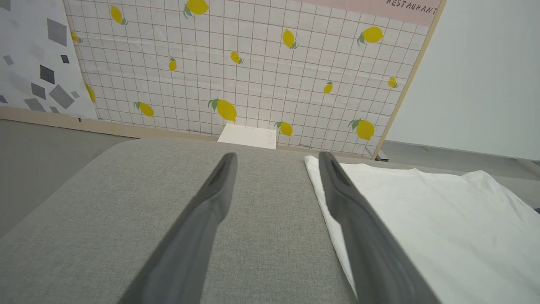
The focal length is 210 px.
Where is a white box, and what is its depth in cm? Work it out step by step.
Pixel: (249, 136)
Endpoints: (222, 132), (276, 139)
Span in the image = sqrt((276 - 222)^2 + (139 - 132)^2) = 54 px
Actual span ≈ 22.5 cm
Distance from the camera = focal length * actual span / span in the image = 210 * 22.5 / 54 = 87.5 cm
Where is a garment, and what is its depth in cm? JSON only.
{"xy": [422, 211], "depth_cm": 28.1}
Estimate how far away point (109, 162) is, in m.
0.32
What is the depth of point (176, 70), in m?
0.79
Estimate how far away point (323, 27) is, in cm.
69.5
